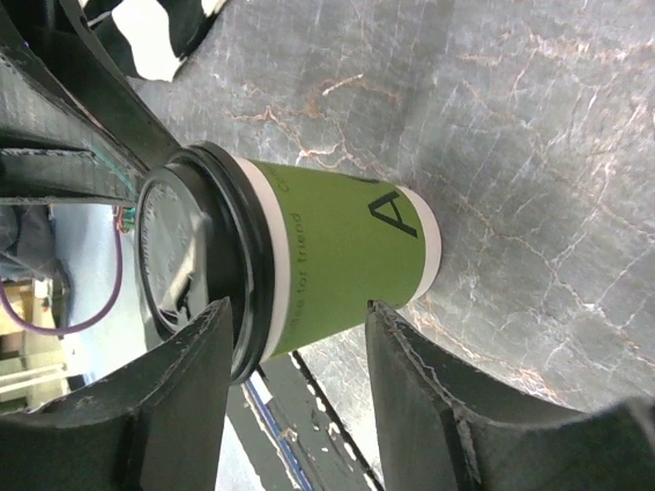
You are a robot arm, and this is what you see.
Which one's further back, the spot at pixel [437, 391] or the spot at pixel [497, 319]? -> The spot at pixel [497, 319] is the more distant one.
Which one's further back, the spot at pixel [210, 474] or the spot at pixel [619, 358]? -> The spot at pixel [619, 358] is the more distant one.
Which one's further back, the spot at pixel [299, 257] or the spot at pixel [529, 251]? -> The spot at pixel [529, 251] is the more distant one.
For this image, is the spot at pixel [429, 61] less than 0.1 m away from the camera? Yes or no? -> no
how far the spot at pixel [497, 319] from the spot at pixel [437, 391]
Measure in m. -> The distance is about 0.147 m.
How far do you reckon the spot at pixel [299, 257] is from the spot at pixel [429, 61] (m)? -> Looks like 0.125 m.
